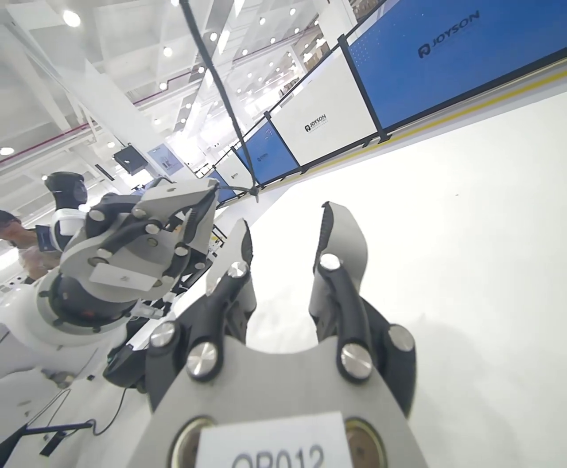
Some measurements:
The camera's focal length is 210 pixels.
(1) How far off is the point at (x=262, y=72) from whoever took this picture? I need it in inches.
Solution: Depth: 284.4 inches.
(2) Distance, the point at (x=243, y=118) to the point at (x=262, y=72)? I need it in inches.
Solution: 70.4 inches
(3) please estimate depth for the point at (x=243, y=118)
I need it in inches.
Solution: The depth is 286.8 inches.
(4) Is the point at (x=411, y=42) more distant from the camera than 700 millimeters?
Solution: yes
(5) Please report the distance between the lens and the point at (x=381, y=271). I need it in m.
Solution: It's about 0.244 meters away.
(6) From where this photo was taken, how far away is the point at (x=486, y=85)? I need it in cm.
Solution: Maybe 164.0 centimeters.
